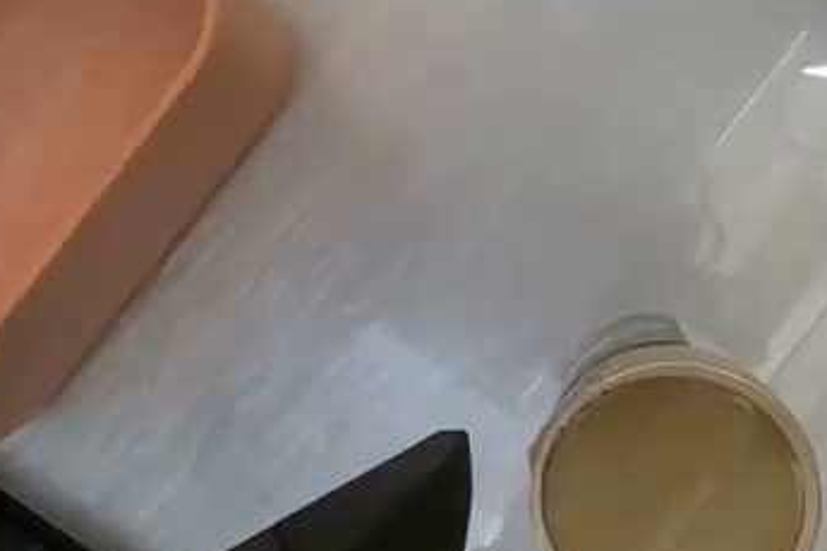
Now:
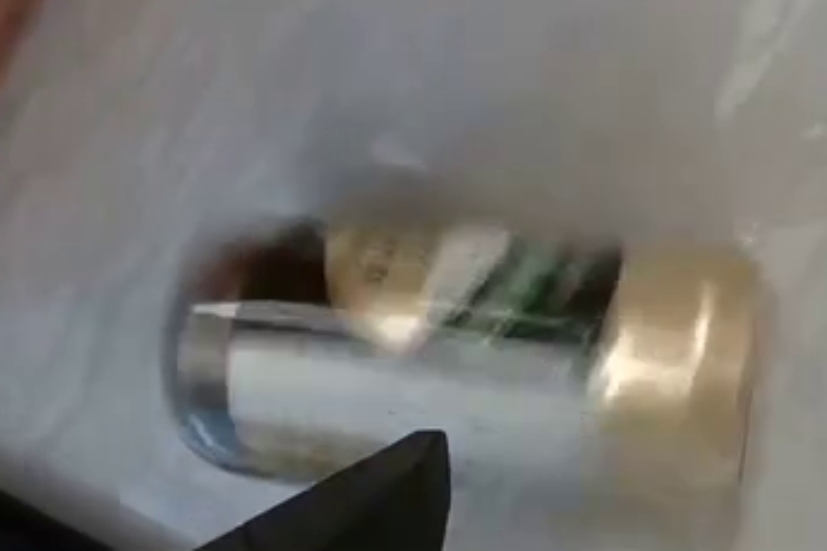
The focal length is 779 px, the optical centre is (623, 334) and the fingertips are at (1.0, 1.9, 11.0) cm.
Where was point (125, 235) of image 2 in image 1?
[253, 352]
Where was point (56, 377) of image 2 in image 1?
[169, 464]
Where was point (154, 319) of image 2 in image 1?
[261, 417]
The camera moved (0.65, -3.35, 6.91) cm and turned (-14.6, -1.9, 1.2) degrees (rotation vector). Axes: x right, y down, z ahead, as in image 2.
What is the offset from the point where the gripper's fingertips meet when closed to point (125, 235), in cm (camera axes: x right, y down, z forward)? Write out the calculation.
Same point in image 1: (253, 352)
Lens distortion: small
Corrected for the turn = (253, 352) rotated by (14.6, 1.9, -1.2) degrees = (274, 159)
Parallax in x = 274 - 125 = 149 px
Pixels from centre = 274 - 623 = -349 px
Depth = (focal length · move right - pixels from centre · move ahead) / parallax = (779 · 0.65 - (-349) · 6.91) / 149 = (506.35 - (-2411.59)) / 149 = 2917.94 / 149 = 19.6 cm
Right of the camera ≈ -12.7 cm
Down from the camera ≈ -2.5 cm
From the fingertips = (right, down, depth) - fingertips = (-12.7, -2.5, 19.6) - (1.0, 1.9, 11.0) = (-13.7, -4.4, 8.6) cm
Between the fingers? no
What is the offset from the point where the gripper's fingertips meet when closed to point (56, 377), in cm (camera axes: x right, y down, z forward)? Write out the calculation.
Same point in image 1: (169, 464)
Lens distortion: small
Corrected for the turn = (169, 464) rotated by (14.6, 1.9, -1.2) degrees = (208, 273)
Parallax in x = 208 - 56 = 152 px
Pixels from centre = 208 - 623 = -415 px
Depth = (focal length · move right - pixels from centre · move ahead) / parallax = (779 · 0.65 - (-415) · 6.91) / 152 = (506.35 - (-2867.65)) / 152 = 3374 / 152 = 22.2 cm
Right of the camera ≈ -16.4 cm
Down from the camera ≈ 1.2 cm
From the fingertips = (right, down, depth) - fingertips = (-16.4, 1.2, 22.2) - (1.0, 1.9, 11.0) = (-17.4, -0.7, 11.2) cm
Between the fingers? no
